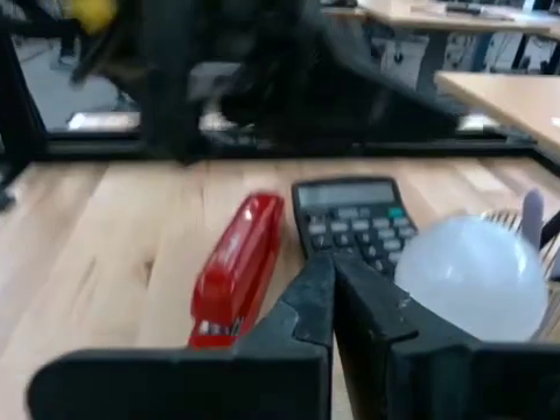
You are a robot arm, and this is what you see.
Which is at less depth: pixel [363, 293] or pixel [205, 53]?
That would be pixel [363, 293].
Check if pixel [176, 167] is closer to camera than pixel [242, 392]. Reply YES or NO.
NO
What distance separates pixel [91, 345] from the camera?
Close to 27.5 cm.
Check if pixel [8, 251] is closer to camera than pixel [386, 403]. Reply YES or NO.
NO
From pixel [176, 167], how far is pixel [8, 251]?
My estimate is 21.0 cm.
